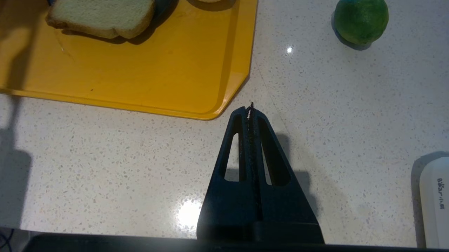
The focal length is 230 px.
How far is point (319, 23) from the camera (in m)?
0.34
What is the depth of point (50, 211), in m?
0.28
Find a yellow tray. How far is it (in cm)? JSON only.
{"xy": [173, 74], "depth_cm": 31.9}
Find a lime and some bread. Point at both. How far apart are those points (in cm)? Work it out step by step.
Lime: pixel (360, 15), depth: about 29.6 cm
Bread: pixel (105, 18), depth: about 30.1 cm
Gap across the image: about 33.9 cm
Depth gap = 30.1 - 29.6 = 0.5 cm
Distance = sqrt(gap across the image^2 + depth gap^2) = sqrt(33.9^2 + 0.5^2) = 33.9 cm
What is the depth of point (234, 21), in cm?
31.7
